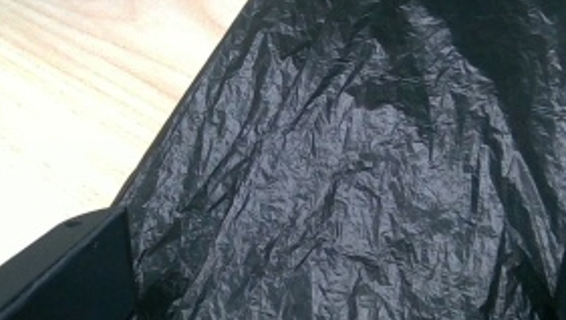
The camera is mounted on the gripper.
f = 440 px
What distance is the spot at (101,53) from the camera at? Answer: approximately 13.7 cm
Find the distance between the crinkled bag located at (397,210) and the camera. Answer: approximately 11.1 cm
